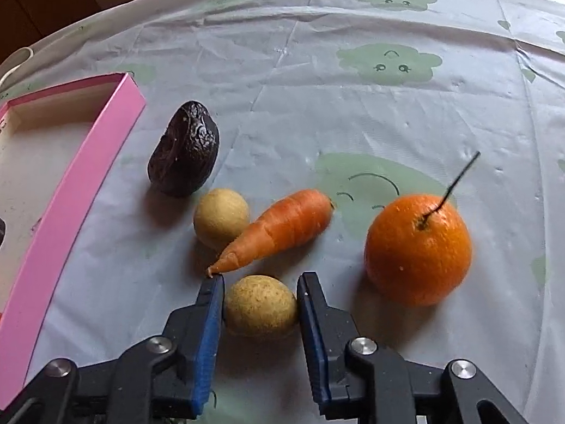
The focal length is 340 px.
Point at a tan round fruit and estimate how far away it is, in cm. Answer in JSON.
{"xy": [260, 306], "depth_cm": 10.5}
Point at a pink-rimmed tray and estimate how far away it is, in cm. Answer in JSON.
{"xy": [44, 153], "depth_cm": 23.9}
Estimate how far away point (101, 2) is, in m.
1.410
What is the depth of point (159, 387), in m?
0.066
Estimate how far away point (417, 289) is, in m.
0.100
